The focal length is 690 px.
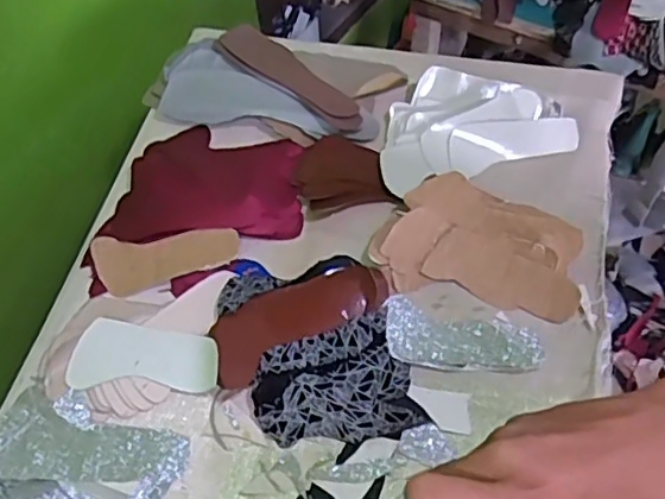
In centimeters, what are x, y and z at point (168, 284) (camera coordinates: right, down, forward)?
(-18.8, 4.0, 78.4)

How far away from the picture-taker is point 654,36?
1.084m

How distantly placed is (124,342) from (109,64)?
2.110ft

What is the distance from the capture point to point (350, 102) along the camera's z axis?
0.912m

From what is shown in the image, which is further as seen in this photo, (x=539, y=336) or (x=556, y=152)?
(x=556, y=152)

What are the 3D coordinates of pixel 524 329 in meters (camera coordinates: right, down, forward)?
(0.204, 0.085, 0.729)

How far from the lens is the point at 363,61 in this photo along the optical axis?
0.956 meters

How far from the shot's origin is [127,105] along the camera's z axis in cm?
122.6

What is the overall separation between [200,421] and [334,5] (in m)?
1.323

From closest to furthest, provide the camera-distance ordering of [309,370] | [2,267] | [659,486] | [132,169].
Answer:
[659,486] < [309,370] < [132,169] < [2,267]

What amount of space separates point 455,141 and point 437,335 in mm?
258

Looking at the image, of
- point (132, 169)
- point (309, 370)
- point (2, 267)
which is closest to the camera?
point (309, 370)

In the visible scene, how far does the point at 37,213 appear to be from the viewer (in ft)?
3.980

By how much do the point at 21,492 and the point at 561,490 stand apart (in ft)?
1.784

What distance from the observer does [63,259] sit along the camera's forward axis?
1258 mm

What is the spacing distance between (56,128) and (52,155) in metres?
0.046

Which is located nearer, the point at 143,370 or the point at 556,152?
the point at 143,370

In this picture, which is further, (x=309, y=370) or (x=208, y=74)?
(x=208, y=74)

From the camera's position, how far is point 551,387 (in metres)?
0.705

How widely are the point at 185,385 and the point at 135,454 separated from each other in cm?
8.1

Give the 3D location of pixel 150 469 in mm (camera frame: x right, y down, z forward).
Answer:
(-176, 213, 664)

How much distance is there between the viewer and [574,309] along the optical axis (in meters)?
0.737

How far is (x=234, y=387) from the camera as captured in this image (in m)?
0.692
